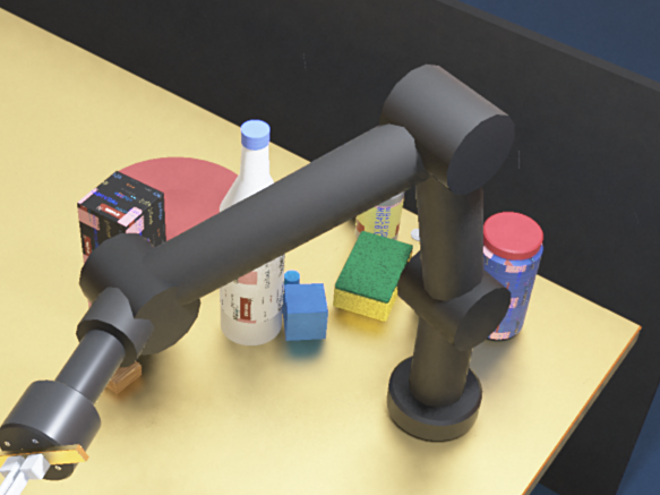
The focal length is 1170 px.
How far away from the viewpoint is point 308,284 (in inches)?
56.43

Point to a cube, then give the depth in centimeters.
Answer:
[305,312], 140.0 centimeters

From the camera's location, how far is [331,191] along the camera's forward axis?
1.05 meters

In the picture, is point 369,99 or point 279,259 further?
point 369,99

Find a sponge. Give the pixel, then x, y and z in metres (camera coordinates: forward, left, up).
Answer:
(371,275), at (1.466, -0.052, -0.035)

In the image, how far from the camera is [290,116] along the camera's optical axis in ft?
6.59

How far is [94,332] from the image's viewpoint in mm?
1076

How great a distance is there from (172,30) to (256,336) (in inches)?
32.94

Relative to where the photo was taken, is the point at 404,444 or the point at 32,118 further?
the point at 32,118

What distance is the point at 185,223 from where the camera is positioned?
1.56 meters

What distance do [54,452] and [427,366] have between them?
46.0 centimetres

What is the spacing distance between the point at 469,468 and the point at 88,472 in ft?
1.37

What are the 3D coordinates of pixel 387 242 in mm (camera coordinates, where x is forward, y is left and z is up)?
(1512, -74, 6)

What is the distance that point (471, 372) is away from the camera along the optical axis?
4.483ft

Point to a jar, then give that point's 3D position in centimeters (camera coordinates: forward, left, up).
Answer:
(513,263), at (136.0, -21.2, -1.8)

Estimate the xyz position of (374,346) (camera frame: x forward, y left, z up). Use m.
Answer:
(1.433, -0.054, -0.120)

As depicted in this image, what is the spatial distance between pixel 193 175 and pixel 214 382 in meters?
0.36

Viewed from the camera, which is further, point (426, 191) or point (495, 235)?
point (495, 235)

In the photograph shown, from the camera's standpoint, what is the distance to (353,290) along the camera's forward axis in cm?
144.6

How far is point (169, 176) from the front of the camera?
1623 millimetres
